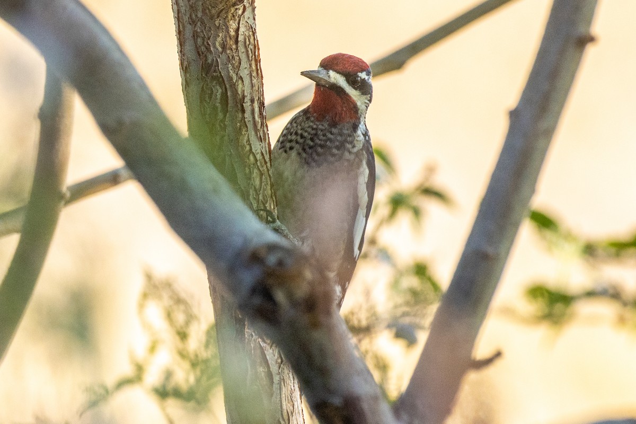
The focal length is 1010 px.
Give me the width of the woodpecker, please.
The woodpecker is approximately 7.2 centimeters in width.
